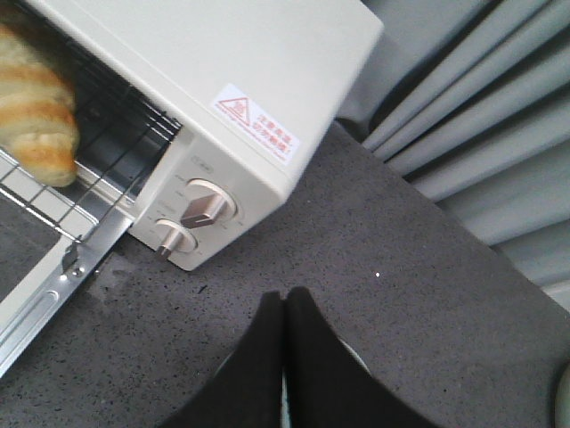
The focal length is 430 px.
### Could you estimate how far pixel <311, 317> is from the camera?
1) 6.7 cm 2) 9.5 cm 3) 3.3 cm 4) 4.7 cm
2) 9.5 cm

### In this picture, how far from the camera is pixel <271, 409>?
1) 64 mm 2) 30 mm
1) 64 mm

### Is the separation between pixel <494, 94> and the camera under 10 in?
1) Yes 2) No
2) No

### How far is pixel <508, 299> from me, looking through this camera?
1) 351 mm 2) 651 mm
2) 651 mm

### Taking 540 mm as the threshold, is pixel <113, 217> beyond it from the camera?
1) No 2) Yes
1) No

